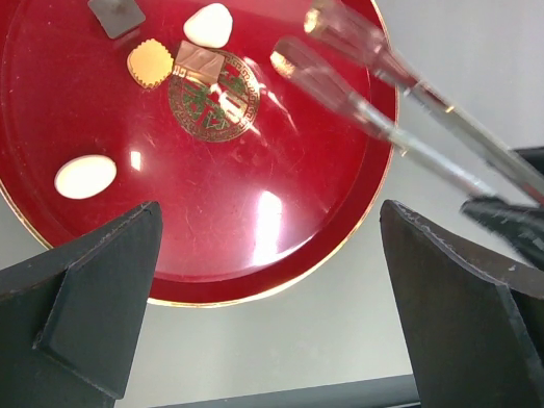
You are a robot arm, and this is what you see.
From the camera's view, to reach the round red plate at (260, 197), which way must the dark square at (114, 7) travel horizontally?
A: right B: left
A
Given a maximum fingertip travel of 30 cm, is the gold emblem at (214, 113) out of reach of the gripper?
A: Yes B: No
B
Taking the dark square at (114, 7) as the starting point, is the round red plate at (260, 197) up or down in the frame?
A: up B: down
B
